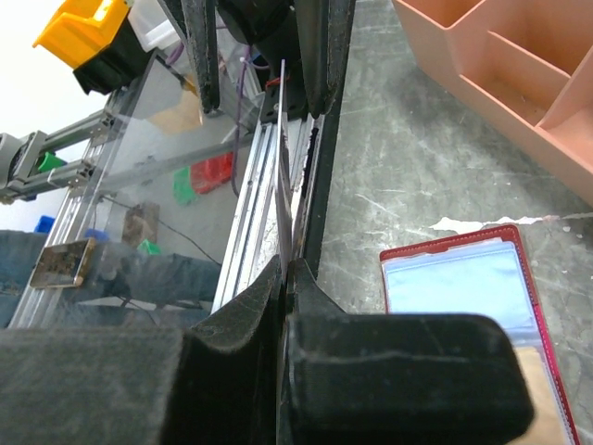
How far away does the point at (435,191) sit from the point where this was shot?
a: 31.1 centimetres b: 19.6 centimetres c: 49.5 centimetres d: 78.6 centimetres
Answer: a
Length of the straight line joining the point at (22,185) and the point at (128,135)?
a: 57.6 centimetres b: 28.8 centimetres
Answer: b
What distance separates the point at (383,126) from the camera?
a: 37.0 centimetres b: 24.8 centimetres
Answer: a
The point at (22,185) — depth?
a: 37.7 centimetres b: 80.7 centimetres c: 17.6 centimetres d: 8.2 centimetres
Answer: b
